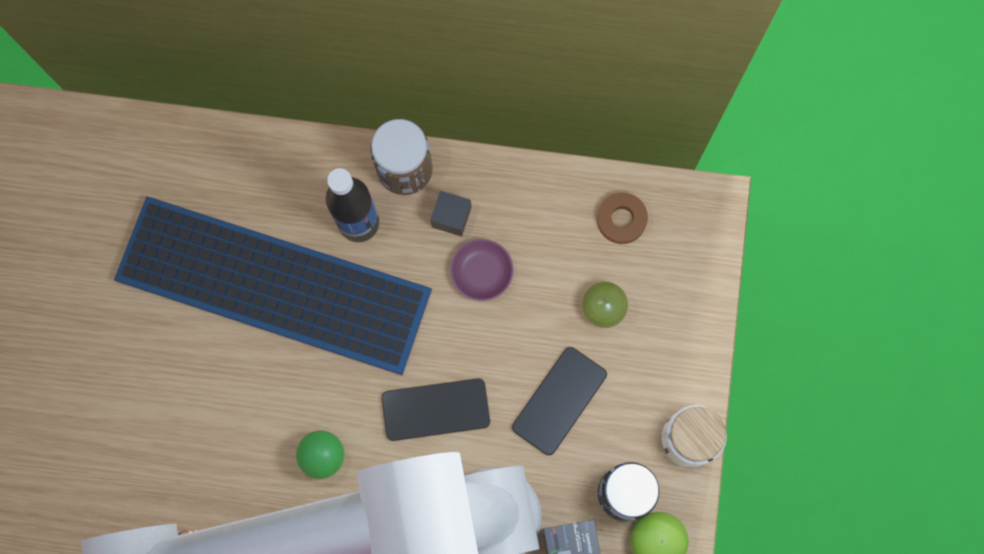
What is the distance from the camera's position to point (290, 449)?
6.122ft

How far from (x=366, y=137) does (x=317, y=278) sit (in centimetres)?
22.2

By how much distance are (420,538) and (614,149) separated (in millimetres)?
1656

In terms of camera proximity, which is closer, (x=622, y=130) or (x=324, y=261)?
(x=324, y=261)

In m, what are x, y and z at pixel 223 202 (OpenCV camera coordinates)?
(-0.389, -0.107, 1.935)

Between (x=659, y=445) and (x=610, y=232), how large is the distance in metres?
0.306

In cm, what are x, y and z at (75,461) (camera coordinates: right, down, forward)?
(-58.1, 25.7, 186.5)

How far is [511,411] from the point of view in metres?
1.874

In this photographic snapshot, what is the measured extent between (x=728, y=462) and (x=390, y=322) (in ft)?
3.801

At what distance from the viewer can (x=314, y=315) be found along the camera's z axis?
188.5 cm

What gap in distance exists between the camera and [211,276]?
1.899 metres

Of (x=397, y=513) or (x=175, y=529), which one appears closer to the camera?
(x=397, y=513)

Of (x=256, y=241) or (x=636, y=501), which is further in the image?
(x=256, y=241)

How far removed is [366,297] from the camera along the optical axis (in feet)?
6.209

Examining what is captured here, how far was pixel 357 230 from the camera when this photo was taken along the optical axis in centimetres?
185.0

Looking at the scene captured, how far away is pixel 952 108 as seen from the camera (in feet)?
9.651

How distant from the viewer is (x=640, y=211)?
190.8 cm

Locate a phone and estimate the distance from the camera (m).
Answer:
(559,401), 1.868 m
